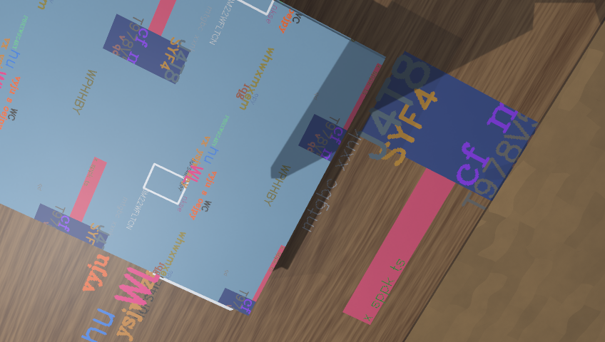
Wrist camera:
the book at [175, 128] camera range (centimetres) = 20.9
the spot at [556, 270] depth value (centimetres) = 104.4
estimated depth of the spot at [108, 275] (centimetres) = 25.7
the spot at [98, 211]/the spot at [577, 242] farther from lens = spot at [577, 242]
